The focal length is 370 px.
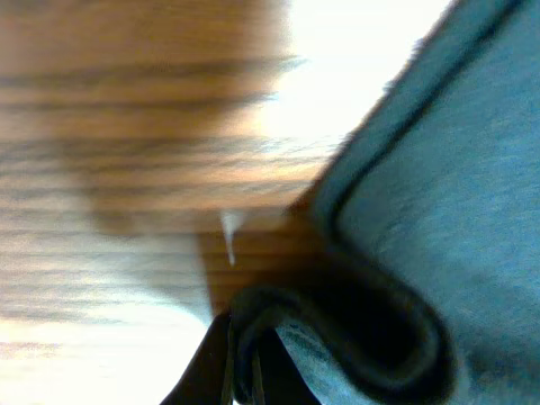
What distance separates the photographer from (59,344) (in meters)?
0.092

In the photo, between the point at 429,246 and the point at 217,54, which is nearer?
the point at 217,54

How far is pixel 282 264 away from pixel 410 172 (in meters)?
0.034

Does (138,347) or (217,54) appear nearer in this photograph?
(217,54)

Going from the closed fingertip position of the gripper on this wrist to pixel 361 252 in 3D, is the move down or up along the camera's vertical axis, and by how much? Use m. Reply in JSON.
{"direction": "up", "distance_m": 0.023}

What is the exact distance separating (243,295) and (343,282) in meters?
0.024

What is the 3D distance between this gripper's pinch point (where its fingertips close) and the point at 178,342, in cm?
1.7

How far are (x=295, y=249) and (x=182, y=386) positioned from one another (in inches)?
1.44

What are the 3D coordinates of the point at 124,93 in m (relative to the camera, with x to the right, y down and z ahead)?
(-0.025, -0.018, 0.060)

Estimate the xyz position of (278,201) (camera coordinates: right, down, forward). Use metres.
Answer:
(0.002, 0.000, 0.076)

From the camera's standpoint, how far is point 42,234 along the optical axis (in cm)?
7.3

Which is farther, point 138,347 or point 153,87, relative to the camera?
point 138,347

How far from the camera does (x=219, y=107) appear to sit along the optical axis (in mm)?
64

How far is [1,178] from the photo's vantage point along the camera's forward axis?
0.213 feet

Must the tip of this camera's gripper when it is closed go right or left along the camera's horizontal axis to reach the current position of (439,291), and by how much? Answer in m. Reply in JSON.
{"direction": "right", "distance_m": 0.048}

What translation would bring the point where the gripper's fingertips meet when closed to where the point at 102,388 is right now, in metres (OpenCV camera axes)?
(-0.042, 0.021, 0.010)

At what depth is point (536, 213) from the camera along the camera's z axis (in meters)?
0.082

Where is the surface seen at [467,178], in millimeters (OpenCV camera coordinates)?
(40, -5, 76)

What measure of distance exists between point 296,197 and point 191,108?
27 millimetres

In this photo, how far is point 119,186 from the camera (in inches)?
2.73

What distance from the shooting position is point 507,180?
0.254ft

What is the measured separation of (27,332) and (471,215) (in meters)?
0.109

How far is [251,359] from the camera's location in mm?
80

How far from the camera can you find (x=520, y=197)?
0.080 m

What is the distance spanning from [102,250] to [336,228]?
0.167 ft
